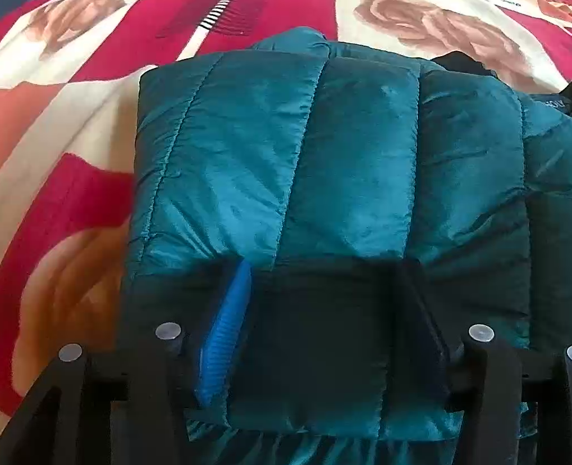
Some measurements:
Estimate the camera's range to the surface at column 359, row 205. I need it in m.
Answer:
0.112
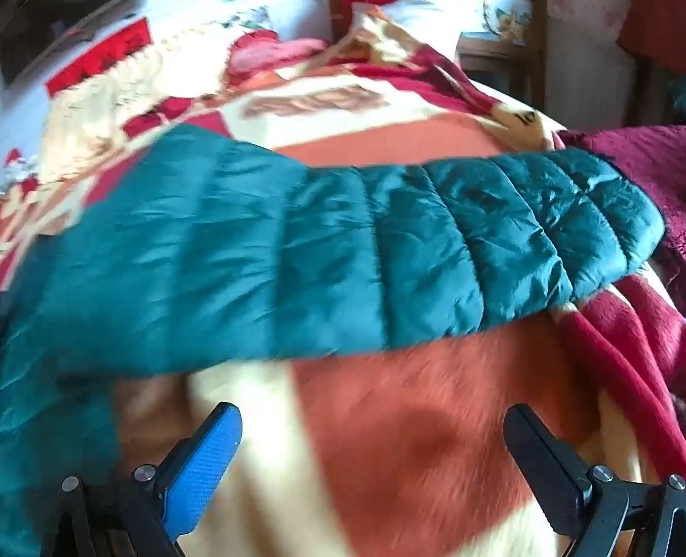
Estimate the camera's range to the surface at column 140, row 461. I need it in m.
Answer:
0.111
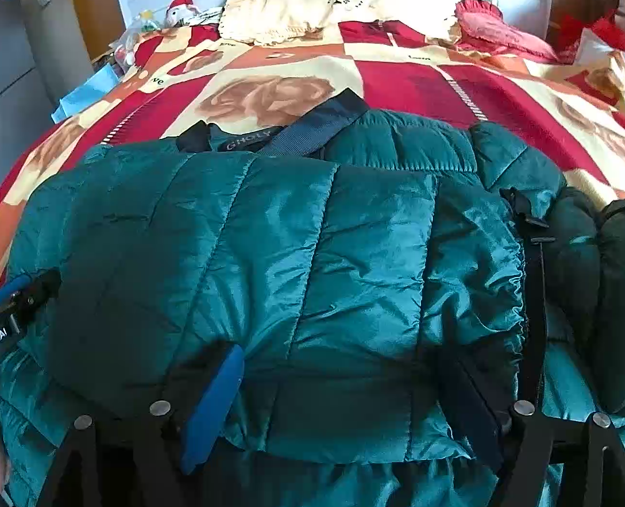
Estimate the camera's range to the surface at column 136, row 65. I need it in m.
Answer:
0.709
